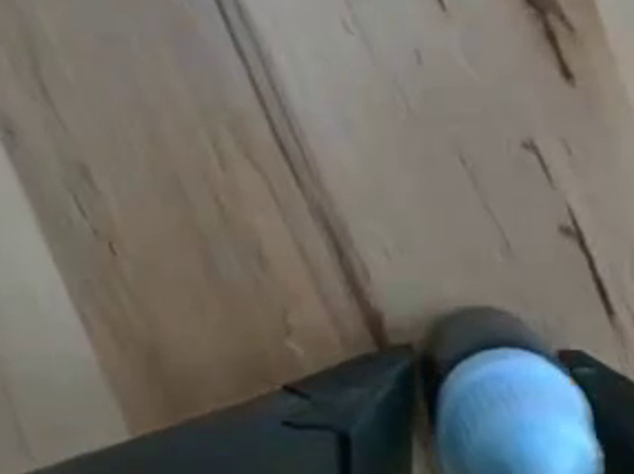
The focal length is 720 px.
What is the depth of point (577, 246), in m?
0.109
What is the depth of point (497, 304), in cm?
11.0
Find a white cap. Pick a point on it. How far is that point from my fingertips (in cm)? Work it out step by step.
Where the fingertips would meet: at (493, 378), depth ≈ 10.9 cm
White cap: at (515, 439), depth ≈ 7.7 cm
Forward = object depth - fingertip depth = 7.7 - 10.9 = -3.2 cm
Right of the fingertips ≈ -0.1 cm
Down from the fingertips ≈ 0.1 cm
Total distance = sqrt(forward^2 + right^2 + down^2) = sqrt((-3.2)^2 + (-0.1)^2 + 0.1^2) = 3.2 cm
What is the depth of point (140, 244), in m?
0.106
